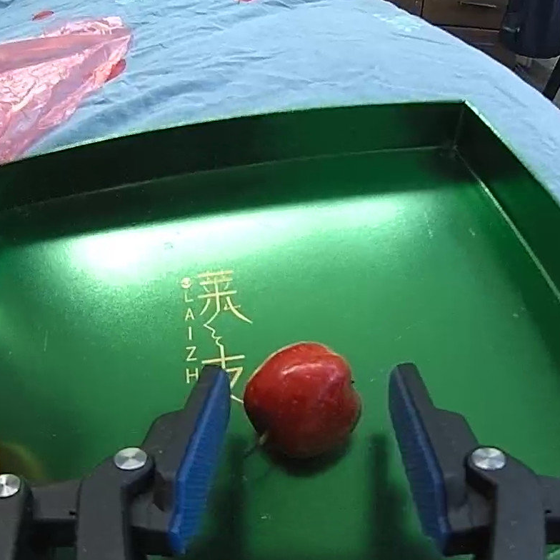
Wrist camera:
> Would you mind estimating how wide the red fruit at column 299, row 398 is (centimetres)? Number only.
3.3
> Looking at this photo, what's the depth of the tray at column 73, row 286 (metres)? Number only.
0.178
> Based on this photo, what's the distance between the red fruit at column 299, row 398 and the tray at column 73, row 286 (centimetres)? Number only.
12.3
